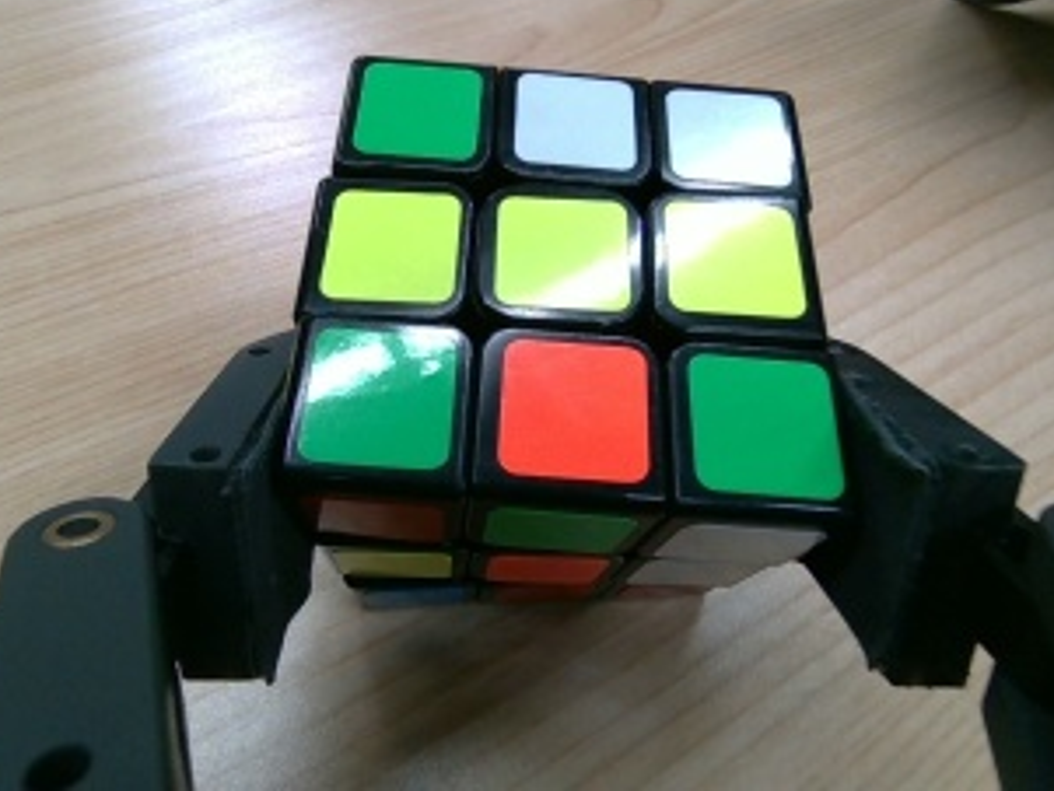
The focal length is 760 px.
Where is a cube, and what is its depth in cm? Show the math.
Pixel: (386, 250)
Edge pixels: (309, 248), (466, 254)
Size in the image = √((466 − 309)² + (254 − 248)²) = 157 px
Actual size ≈ 1.6 cm
Depth = focal length × actual size ÷ size in the image = 760 × 1.6 ÷ 157 = 7.7 cm
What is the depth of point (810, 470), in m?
0.069
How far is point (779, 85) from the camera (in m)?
0.204
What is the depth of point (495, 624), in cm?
11.8
